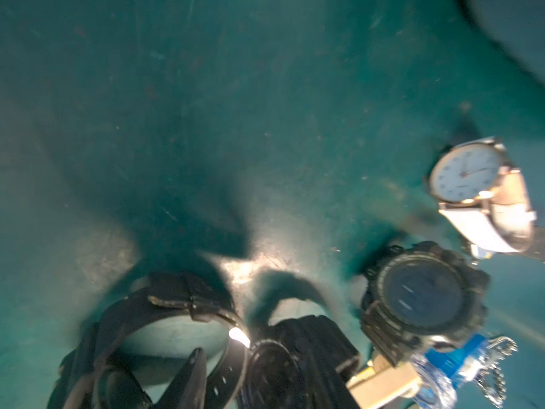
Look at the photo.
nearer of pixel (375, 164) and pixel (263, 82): pixel (263, 82)
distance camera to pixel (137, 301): 3.5 in
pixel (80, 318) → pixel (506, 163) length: 8.4 in
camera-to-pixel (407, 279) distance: 5.1 in
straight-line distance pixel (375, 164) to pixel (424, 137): 1.2 in
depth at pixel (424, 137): 5.1 in
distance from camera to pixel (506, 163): 4.8 in
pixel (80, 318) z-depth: 3.8 in
